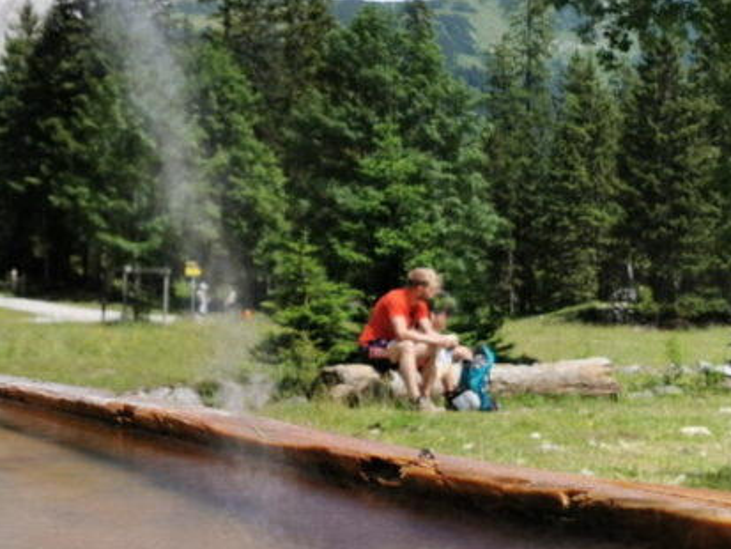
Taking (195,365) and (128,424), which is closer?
(128,424)

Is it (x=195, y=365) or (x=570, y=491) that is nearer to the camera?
(x=570, y=491)

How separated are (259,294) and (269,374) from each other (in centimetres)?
2102

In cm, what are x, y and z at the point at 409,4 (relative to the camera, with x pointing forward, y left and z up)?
(5527, -244, 1496)

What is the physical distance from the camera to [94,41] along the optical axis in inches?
1526

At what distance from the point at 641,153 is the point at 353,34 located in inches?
958

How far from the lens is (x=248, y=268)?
27337 millimetres

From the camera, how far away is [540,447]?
734 cm

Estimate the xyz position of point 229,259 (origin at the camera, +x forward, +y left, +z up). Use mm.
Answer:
(23673, 3166, 381)

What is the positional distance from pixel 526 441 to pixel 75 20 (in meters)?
42.7

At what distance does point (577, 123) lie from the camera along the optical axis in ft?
180

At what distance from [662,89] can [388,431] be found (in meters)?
45.8

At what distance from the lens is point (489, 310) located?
15.1 metres

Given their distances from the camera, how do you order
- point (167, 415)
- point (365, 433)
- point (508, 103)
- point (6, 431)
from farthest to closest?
point (508, 103) > point (365, 433) > point (6, 431) > point (167, 415)

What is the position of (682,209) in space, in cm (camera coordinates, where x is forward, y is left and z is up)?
(4855, -1516, 315)

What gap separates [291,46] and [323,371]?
137 ft

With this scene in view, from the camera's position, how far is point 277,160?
30.3 meters

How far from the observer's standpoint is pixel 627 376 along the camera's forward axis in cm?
1346

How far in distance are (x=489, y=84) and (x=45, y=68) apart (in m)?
30.6

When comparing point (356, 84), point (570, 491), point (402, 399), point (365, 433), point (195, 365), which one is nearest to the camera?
point (570, 491)

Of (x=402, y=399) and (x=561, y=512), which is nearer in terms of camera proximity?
(x=561, y=512)

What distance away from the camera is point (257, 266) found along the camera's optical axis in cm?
2693

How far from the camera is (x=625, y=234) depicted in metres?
50.1
